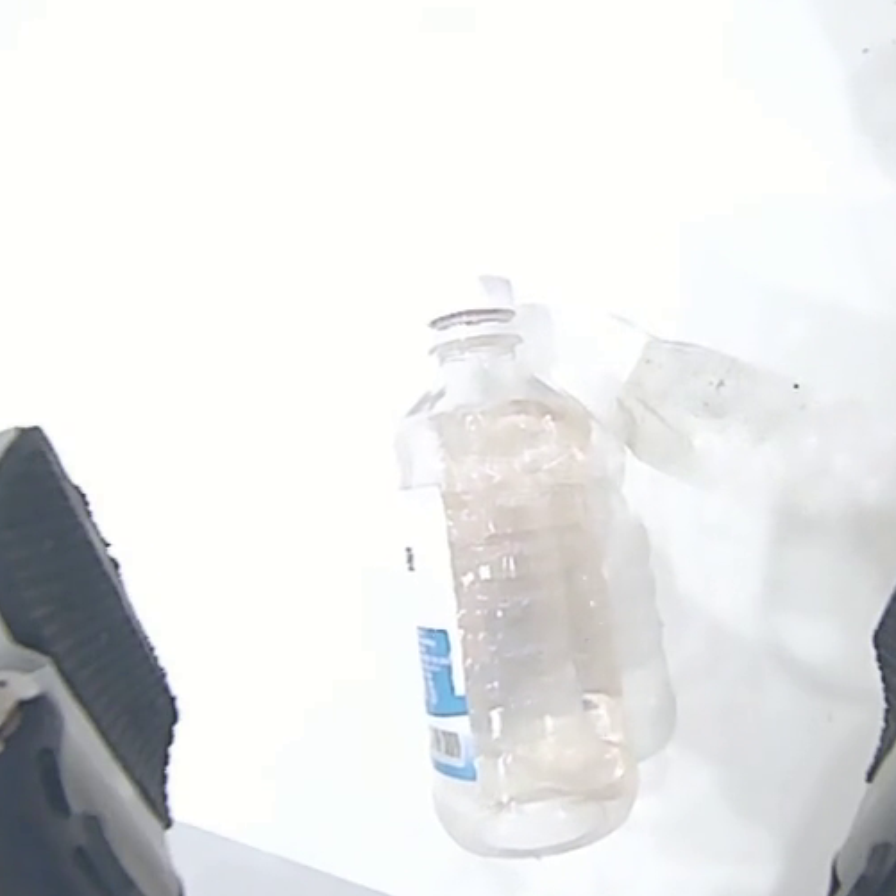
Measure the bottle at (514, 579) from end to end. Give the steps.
Real size ≈ 19.6 cm
Opposite edges: (494, 281), (534, 853)
Apparent size = √((534 − 494)² + (853 − 281)²) = 573 px
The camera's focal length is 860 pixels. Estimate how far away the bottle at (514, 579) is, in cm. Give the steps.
Depth = focal length × real size ÷ apparent size = 860 × 19.6 ÷ 573 = 29.4 cm
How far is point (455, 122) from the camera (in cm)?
32.2
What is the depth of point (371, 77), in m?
0.330
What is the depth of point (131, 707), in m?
0.105
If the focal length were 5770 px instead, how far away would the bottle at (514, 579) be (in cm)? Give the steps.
Depth = focal length × real size ÷ apparent size = 5770 × 19.6 ÷ 573 = 197.4 cm
